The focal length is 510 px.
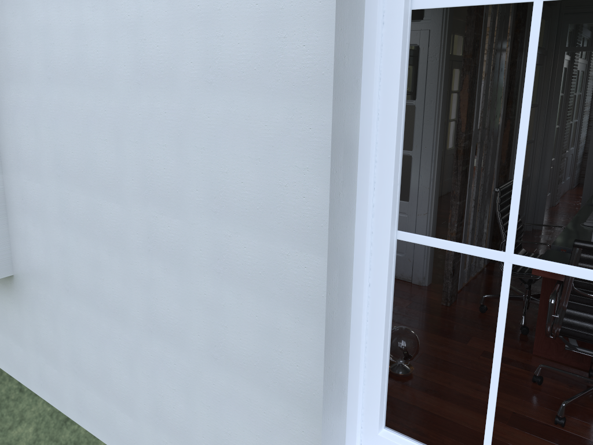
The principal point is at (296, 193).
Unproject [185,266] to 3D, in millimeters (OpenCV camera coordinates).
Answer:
(-425, 276, 1956)

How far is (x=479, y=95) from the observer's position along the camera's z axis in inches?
162

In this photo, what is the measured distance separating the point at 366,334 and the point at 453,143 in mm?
7391

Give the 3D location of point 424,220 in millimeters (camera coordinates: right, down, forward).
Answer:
(1104, 230, 4433)

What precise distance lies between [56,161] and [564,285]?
8.57ft

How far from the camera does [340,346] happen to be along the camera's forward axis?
1.34 meters

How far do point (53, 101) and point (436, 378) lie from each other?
2.63m

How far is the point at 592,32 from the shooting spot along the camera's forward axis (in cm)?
573

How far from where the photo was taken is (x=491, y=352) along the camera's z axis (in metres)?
3.46

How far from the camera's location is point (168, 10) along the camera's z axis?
5.83 ft

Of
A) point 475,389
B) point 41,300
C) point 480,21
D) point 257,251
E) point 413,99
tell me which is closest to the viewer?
point 257,251

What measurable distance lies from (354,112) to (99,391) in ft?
6.73

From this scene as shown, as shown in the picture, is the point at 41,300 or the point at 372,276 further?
the point at 41,300

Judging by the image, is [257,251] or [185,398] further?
[185,398]

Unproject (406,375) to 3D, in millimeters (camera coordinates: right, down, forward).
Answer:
(675, 1118, 3152)

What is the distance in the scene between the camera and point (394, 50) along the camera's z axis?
3.89ft

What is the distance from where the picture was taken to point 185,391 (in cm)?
209

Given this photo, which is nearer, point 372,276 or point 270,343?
point 372,276

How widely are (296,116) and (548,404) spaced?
8.04 feet

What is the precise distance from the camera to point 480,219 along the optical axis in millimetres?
4671

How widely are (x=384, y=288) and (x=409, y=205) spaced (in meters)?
3.29

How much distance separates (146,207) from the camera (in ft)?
6.69

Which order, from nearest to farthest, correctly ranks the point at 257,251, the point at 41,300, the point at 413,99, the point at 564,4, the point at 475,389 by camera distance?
1. the point at 257,251
2. the point at 41,300
3. the point at 475,389
4. the point at 413,99
5. the point at 564,4
